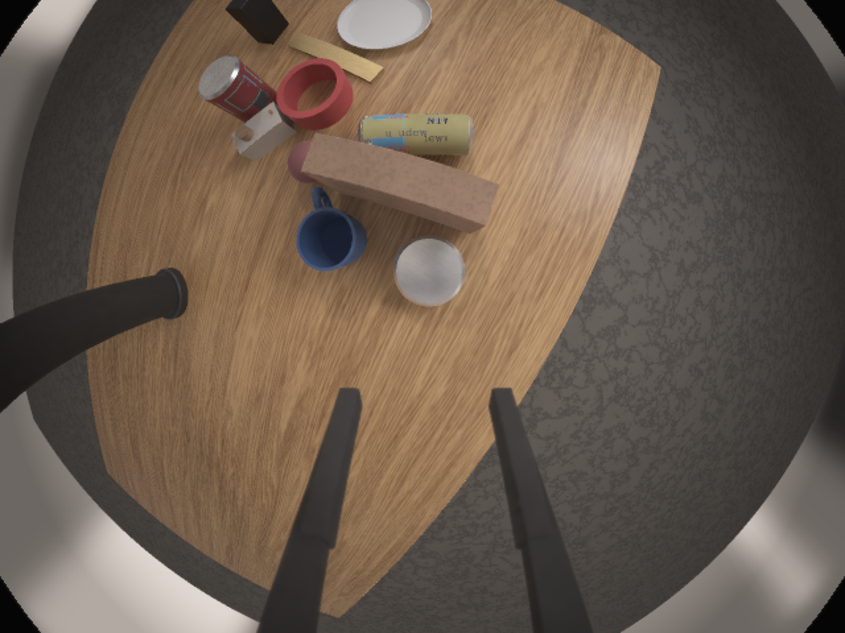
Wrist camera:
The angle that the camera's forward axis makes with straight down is 12°.
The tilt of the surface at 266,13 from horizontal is 90°.
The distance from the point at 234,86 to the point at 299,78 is 4.0 inches.
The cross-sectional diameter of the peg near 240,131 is 0.8 inches.
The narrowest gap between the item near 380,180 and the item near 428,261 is 0.7 inches.
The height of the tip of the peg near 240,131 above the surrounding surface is 0.7 inches.
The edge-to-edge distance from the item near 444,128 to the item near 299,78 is 1.6 inches.
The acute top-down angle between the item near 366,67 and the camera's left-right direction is 37°.
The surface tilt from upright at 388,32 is 90°.
